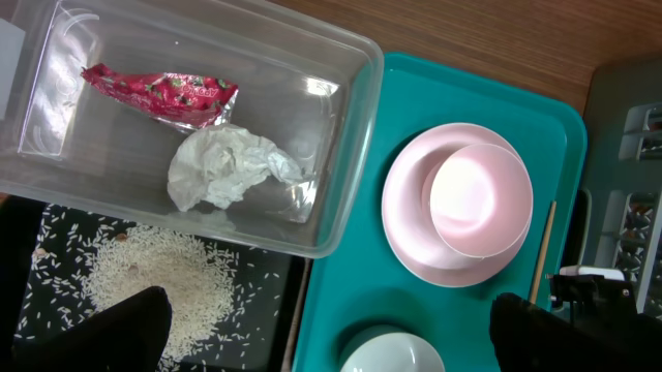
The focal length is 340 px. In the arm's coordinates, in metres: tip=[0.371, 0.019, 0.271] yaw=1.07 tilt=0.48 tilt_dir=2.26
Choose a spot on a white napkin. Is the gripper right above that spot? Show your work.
White napkin: at (226, 159)
Where the gripper would land: (283, 213)
Error right in the picture ≈ -0.055 m
Error up in the picture ≈ 0.054 m
Picture right, in the arm's axes = (cos(yaw), sin(yaw)) = (cos(1.07), sin(1.07)) = (0.480, 0.877)
Picture up, in the arm's axes = (-sin(yaw), cos(yaw)) = (-0.877, 0.480)
Move = error right × picture right + error up × picture up = -0.055 × (0.480, 0.877) + 0.054 × (-0.877, 0.480) = (-0.074, -0.022) m
New position = tip + move = (0.371, 0.019) + (-0.074, -0.022) = (0.297, -0.003) m
Distance to move = √((-0.074)² + (-0.022)²) = 0.077 m
Lined up (within 0.02 m)? 0.077 ≥ 0.02, so no
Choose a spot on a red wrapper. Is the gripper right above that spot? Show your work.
Red wrapper: at (184, 99)
Where the gripper would land: (283, 213)
Error right in the picture ≈ -0.095 m
Error up in the picture ≈ 0.112 m
Picture right, in the arm's axes = (cos(yaw), sin(yaw)) = (cos(1.07), sin(1.07)) = (0.480, 0.877)
Picture up, in the arm's axes = (-sin(yaw), cos(yaw)) = (-0.877, 0.480)
Move = error right × picture right + error up × picture up = -0.095 × (0.480, 0.877) + 0.112 × (-0.877, 0.480) = (-0.144, -0.030) m
New position = tip + move = (0.371, 0.019) + (-0.144, -0.030) = (0.227, -0.011) m
Distance to move = √((-0.144)² + (-0.030)²) = 0.147 m
Lined up (within 0.02 m)? 0.147 ≥ 0.02, so no
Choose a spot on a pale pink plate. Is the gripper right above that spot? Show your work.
Pale pink plate: at (412, 238)
Where the gripper would land: (283, 213)
Error right in the picture ≈ 0.146 m
Error up in the picture ≈ -0.029 m
Picture right, in the arm's axes = (cos(yaw), sin(yaw)) = (cos(1.07), sin(1.07)) = (0.480, 0.877)
Picture up, in the arm's axes = (-sin(yaw), cos(yaw)) = (-0.877, 0.480)
Move = error right × picture right + error up × picture up = 0.146 × (0.480, 0.877) + (-0.029) × (-0.877, 0.480) = (0.096, 0.114) m
New position = tip + move = (0.371, 0.019) + (0.096, 0.114) = (0.467, 0.133) m
Distance to move = √(0.096² + 0.114²) = 0.149 m
Lined up (within 0.02 m)? 0.149 ≥ 0.02, so no
